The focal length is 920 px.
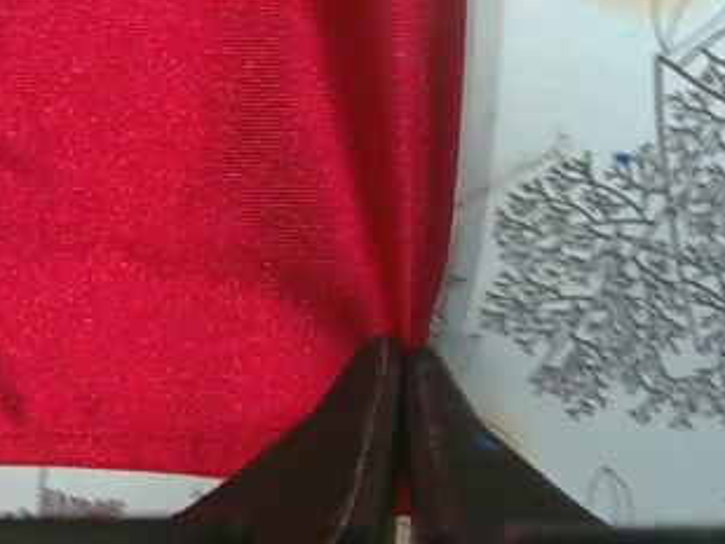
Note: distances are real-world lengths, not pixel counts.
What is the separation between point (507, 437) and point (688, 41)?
0.070 metres

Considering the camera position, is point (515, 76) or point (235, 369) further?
point (235, 369)

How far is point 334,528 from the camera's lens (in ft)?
0.256

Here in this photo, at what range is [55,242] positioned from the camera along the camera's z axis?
0.154 m

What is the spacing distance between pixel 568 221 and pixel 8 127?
0.090 m

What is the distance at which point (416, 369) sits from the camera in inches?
5.24

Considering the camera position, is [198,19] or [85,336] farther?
[85,336]

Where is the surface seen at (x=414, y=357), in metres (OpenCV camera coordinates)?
(0.008, 0.013, 0.141)

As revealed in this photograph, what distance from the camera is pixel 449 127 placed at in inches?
5.50

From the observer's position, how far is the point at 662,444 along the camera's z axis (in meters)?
0.158

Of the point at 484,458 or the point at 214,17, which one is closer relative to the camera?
the point at 484,458

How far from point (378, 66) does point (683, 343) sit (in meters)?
0.068

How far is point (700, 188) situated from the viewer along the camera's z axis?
14.1cm

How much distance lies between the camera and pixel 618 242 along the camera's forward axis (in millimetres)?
146

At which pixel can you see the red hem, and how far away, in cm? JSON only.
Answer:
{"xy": [425, 151], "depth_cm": 14.1}

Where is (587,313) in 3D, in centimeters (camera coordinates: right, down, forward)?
(3.7, 0.7, 15.0)

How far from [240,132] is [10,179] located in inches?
1.53

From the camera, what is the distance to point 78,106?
145 mm
